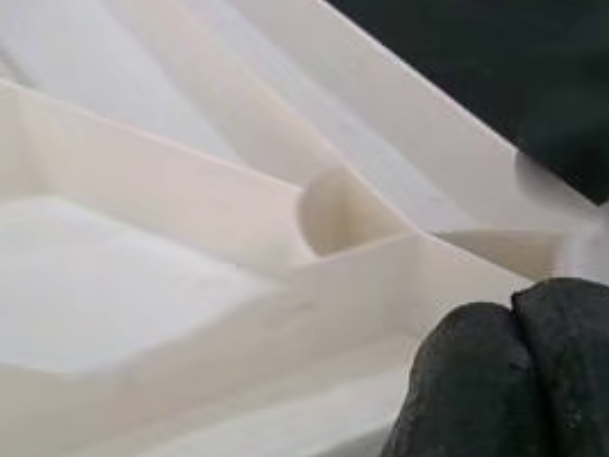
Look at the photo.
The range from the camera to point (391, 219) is 0.22 m.
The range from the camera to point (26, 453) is 0.19 m.
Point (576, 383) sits 0.07 m from the camera.
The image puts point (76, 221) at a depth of 0.28 m.
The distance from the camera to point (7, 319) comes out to 0.24 m.
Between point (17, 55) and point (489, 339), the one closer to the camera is point (489, 339).
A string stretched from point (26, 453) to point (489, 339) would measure 0.13 m.
